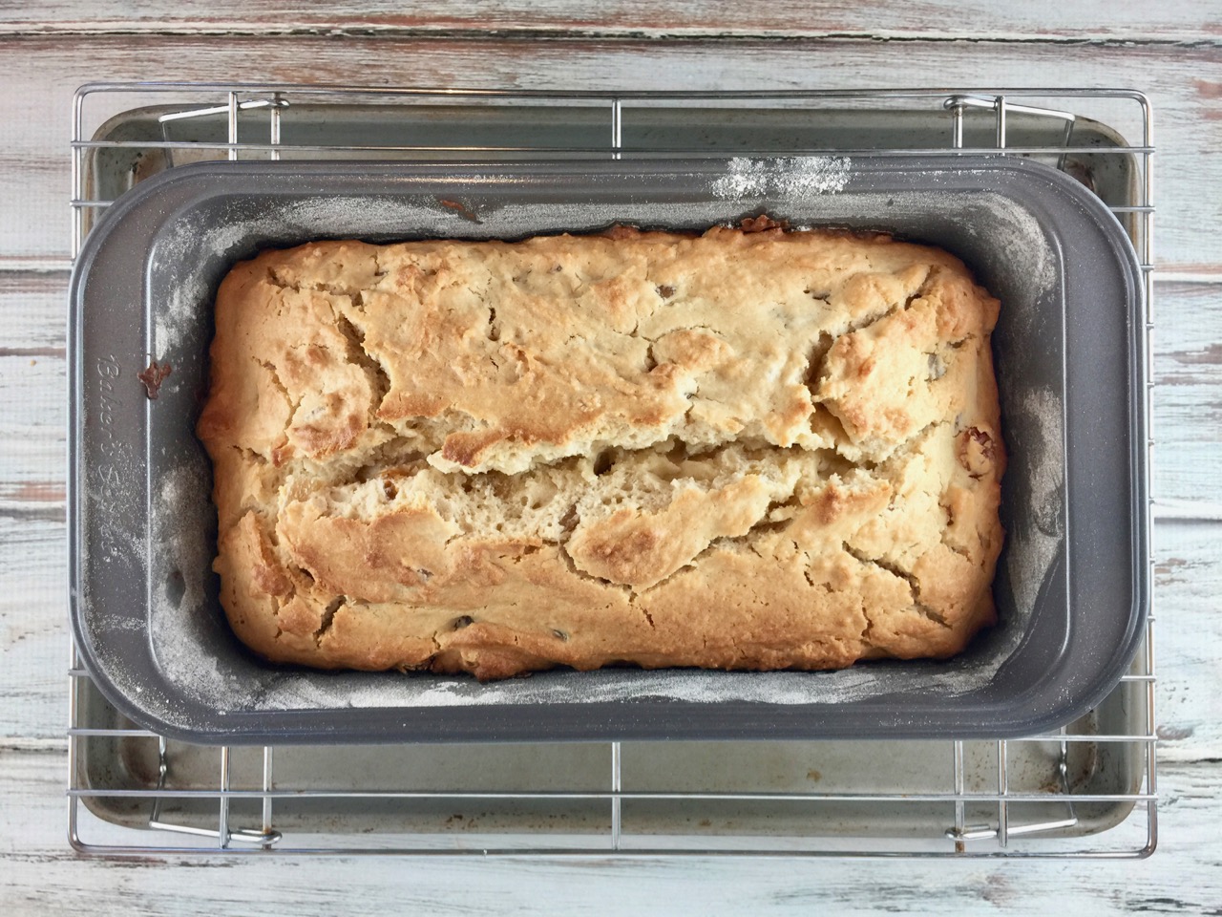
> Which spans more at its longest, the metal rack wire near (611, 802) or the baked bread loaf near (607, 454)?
The metal rack wire
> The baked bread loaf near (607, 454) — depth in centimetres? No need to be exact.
33 centimetres
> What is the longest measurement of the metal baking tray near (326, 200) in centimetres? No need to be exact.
27 centimetres
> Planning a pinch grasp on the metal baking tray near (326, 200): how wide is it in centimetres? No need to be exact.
15 centimetres
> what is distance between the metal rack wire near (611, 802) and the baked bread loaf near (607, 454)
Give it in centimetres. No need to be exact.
11 centimetres
